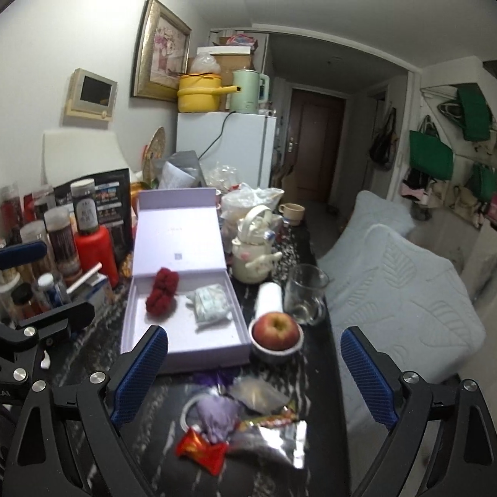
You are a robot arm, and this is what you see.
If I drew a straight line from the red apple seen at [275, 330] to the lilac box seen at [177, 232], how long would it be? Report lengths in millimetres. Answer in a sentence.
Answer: The red apple seen at [275, 330] and the lilac box seen at [177, 232] sit about 365 millimetres from each other.
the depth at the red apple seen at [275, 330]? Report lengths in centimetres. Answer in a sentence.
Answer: Looking through the camera, the red apple seen at [275, 330] is about 37.5 centimetres away.
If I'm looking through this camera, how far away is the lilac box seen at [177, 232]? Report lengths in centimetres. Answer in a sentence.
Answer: The lilac box seen at [177, 232] has a depth from the camera of 58.4 centimetres.
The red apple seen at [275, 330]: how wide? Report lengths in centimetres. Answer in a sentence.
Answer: The breadth of the red apple seen at [275, 330] is about 8.0 centimetres.
